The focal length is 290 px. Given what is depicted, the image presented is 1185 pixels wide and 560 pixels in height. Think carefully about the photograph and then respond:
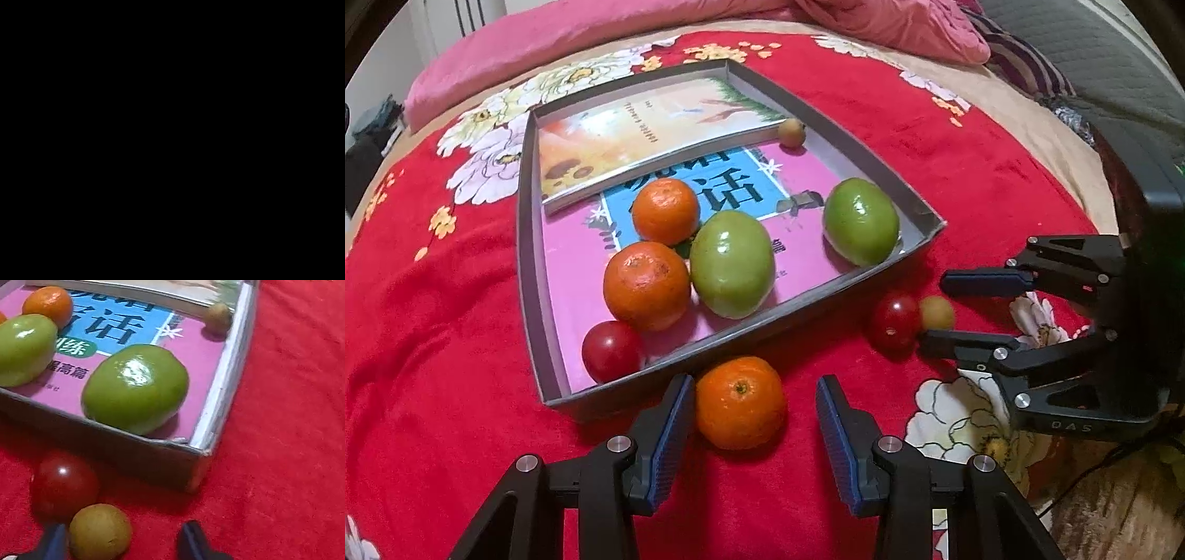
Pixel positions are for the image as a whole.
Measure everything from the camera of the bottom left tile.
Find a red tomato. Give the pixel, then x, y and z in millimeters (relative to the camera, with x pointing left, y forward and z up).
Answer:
(65, 484), at (45, 114, -27)

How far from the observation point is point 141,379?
0.422 feet

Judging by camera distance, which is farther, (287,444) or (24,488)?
(287,444)

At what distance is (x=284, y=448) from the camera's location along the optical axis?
158mm

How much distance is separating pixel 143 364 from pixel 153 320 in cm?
10.1

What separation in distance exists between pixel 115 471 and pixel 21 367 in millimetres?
79

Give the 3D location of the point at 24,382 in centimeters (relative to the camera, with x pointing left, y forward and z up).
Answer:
(8.6, 15.6, 2.4)

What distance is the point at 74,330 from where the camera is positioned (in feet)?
0.66

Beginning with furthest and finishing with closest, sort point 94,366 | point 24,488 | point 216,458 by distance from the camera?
point 94,366, point 216,458, point 24,488

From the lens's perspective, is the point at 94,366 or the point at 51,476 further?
the point at 94,366

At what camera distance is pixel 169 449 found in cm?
11.4

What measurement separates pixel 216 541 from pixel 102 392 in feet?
0.28

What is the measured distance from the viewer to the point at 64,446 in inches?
5.59

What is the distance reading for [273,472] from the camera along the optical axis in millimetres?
147

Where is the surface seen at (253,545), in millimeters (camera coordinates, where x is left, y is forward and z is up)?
(-39, 121, -56)

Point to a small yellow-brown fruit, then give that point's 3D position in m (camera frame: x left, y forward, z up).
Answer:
(100,533), at (0.028, 0.107, -0.045)

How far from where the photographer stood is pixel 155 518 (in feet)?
0.42

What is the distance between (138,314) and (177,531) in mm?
171

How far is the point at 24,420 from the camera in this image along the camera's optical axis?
138 mm
